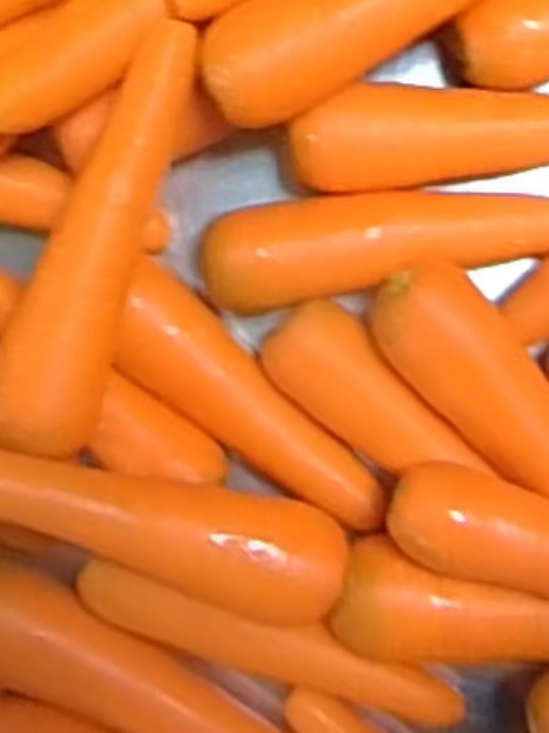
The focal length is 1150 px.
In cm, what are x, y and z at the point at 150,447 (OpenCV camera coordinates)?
(-5.4, 3.5, 51.4)

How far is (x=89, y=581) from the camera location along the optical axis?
1.694ft

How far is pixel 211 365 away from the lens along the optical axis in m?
0.511

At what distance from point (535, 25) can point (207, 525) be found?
0.251 metres

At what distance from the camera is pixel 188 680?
523 mm

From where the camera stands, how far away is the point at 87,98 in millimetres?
464

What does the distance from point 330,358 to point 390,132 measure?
101 millimetres

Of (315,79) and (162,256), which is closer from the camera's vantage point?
(315,79)

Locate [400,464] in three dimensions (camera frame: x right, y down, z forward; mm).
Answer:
(55, 42, 498)

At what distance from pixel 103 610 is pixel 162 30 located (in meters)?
0.250

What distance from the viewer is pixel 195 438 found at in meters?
0.518

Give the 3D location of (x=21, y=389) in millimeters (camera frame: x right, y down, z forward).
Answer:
(-101, 9, 472)

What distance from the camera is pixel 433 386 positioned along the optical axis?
0.482 m

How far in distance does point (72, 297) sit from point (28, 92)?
8.3cm

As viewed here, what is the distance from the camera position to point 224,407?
515 millimetres

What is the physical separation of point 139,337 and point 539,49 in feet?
0.701

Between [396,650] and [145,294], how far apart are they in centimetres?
18.6

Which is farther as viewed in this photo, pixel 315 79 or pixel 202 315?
pixel 202 315

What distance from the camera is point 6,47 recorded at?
18.65 inches

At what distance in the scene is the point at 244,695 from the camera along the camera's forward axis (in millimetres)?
526

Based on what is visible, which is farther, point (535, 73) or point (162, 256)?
point (162, 256)
